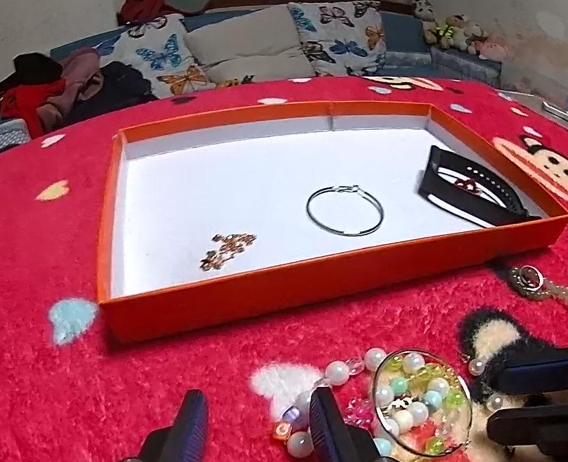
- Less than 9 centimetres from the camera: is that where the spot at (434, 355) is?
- no
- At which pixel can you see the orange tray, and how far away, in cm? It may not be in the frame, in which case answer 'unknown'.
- (318, 284), 16 centimetres
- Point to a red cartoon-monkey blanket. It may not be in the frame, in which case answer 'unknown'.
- (25, 366)
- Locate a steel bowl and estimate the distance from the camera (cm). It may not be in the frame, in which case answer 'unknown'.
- unknown
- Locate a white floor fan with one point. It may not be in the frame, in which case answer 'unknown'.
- unknown
